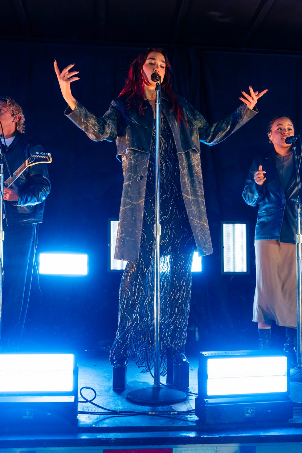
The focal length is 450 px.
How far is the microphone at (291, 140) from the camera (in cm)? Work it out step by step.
Opposite edges: (285, 139), (299, 137)
Real span across the view ≈ 9.9 cm
Span in pixels = √((299 − 285)² + (139 − 137)²) = 14 px
Depth = focal length × real span ÷ span in pixels = 450 × 9.9 ÷ 14 = 318.2 cm
